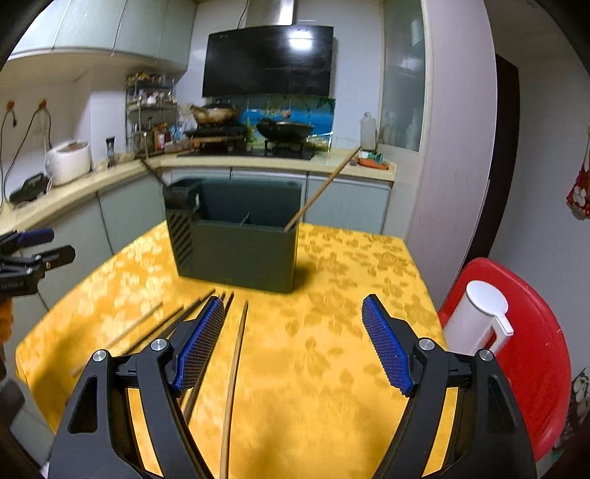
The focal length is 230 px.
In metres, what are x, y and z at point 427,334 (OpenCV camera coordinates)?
(0.203, 0.139, 0.277)

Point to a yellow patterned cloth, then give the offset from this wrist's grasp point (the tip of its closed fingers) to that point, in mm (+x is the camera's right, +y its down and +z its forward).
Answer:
[332, 369], offset (46, 114, 107)

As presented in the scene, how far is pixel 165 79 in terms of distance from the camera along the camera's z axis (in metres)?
1.129

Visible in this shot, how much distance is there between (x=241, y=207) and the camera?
337mm

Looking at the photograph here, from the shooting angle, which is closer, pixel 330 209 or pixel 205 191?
pixel 205 191

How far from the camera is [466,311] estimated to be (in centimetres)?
39.0

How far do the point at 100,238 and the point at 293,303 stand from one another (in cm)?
89.6

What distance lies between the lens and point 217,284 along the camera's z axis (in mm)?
362

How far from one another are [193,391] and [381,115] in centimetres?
157.1

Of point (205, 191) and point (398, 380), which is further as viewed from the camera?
point (205, 191)

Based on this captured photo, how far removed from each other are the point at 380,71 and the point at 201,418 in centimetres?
174.2

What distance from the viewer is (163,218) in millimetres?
1165

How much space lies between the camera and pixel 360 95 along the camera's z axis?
1.212m

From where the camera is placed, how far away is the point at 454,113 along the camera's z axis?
519mm

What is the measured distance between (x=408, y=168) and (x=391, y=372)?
2.790ft

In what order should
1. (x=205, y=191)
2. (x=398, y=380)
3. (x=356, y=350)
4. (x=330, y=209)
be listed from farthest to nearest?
(x=330, y=209) > (x=205, y=191) > (x=356, y=350) > (x=398, y=380)

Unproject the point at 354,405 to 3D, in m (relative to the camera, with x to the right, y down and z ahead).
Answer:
(0.066, 0.176, 0.191)

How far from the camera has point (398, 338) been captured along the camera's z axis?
0.252 ft
